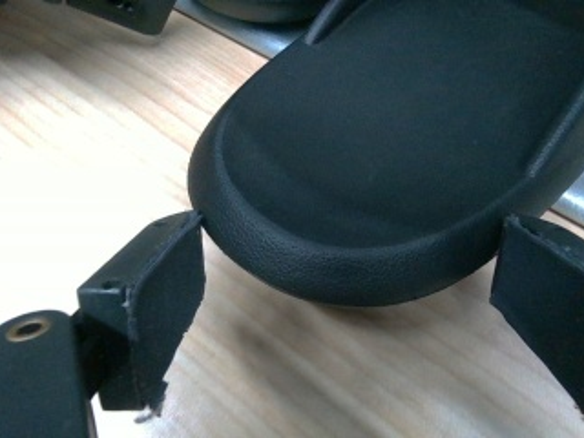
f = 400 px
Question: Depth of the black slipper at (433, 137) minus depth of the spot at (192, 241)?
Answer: 1.0 inches

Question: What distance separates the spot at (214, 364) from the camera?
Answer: 4.5 inches

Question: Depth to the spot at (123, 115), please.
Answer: 6.5 inches

